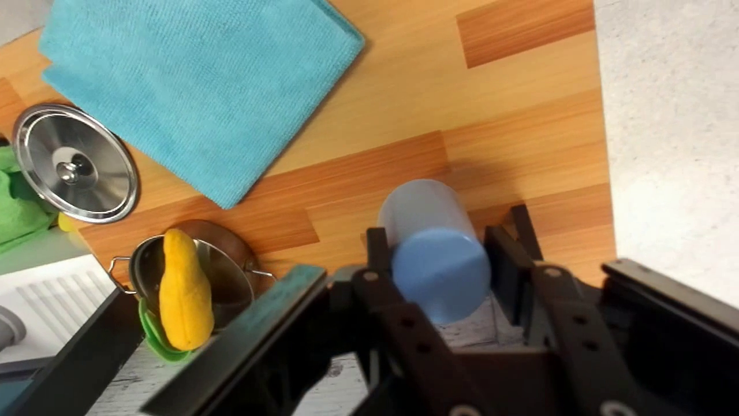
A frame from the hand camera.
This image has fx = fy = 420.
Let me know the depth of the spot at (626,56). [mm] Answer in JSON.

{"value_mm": 746}

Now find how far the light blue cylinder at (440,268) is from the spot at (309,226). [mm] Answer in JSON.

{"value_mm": 170}

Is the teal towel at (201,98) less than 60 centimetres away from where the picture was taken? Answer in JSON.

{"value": true}

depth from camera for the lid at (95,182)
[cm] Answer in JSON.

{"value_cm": 32.8}

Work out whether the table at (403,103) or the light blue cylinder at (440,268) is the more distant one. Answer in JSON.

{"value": "table"}

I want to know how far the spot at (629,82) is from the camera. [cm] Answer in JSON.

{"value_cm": 76.5}

